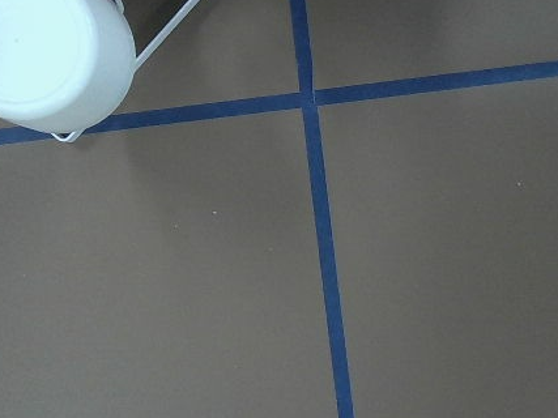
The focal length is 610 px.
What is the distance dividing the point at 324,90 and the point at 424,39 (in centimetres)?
7.0

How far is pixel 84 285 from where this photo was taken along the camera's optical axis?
15.00 inches

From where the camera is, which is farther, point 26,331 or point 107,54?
point 26,331

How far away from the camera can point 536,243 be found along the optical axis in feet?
1.318

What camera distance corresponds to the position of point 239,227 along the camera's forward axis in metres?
0.386

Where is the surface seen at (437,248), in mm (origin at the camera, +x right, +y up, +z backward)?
(100, -25, -397)

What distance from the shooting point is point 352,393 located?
0.400 meters

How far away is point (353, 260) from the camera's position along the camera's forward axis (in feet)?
1.291

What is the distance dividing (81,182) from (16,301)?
87mm

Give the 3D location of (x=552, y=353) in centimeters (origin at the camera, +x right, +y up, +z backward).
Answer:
(17.6, -9.3, -40.8)

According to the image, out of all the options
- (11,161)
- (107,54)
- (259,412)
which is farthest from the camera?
(259,412)

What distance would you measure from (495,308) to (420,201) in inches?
3.35

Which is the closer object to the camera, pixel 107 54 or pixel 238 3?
pixel 107 54

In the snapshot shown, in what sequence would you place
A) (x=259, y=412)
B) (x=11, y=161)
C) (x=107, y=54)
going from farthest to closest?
(x=259, y=412), (x=11, y=161), (x=107, y=54)

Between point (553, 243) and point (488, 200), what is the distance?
51mm

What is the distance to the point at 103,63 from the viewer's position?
22.3 cm

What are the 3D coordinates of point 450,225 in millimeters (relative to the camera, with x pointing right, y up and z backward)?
(109, -10, -396)

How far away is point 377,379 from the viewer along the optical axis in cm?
40.0

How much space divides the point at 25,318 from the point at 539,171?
13.41 inches

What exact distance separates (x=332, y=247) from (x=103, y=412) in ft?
0.597

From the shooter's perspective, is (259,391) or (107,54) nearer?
(107,54)

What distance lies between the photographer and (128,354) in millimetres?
387

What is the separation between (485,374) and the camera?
40.6 centimetres
